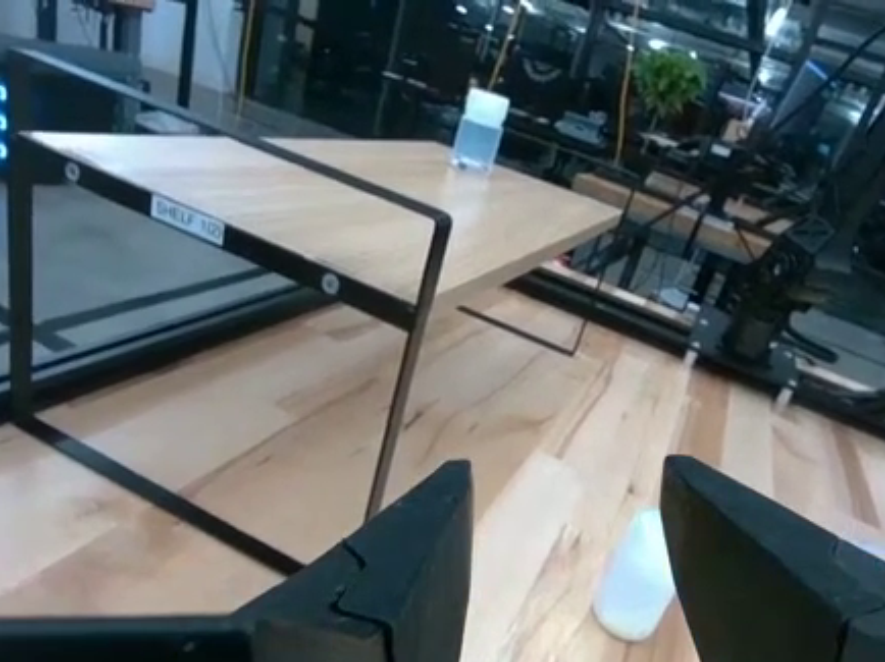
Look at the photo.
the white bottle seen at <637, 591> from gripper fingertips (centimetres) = 23.2
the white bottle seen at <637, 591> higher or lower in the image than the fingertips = lower
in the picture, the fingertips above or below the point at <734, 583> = above
